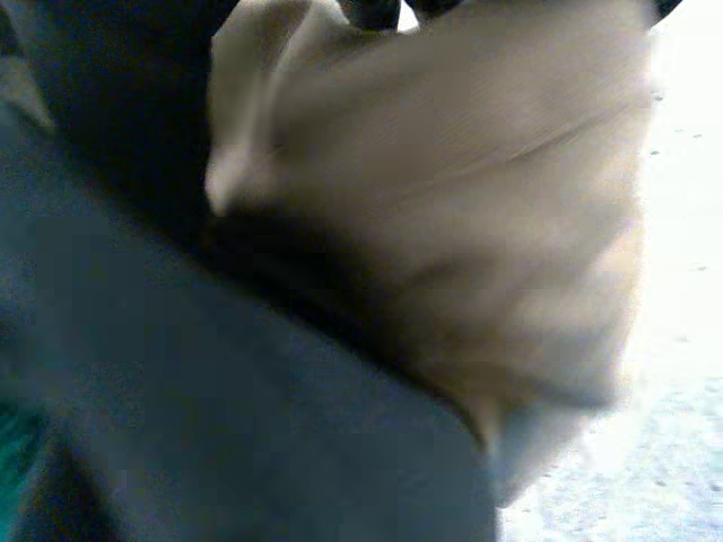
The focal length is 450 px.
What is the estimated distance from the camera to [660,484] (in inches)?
17.86

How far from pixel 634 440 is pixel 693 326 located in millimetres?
141

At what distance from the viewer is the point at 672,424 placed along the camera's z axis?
0.464 meters

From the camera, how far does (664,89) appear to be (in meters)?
0.550

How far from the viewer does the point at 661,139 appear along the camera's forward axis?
53.6 cm

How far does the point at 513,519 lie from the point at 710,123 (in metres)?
0.516

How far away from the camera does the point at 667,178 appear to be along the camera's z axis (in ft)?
1.719

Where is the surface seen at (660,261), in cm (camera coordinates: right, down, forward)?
(34.6, -0.7, 50.4)

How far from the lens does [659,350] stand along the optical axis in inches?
19.00

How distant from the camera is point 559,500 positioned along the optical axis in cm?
46.6

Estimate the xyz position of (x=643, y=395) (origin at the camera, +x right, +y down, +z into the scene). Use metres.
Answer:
(0.308, 0.139, 0.475)

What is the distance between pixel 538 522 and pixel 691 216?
0.385m

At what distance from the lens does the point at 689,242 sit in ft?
1.652

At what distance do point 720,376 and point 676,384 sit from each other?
44 millimetres

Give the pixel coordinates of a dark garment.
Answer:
(171, 374)

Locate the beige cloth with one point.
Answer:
(452, 226)
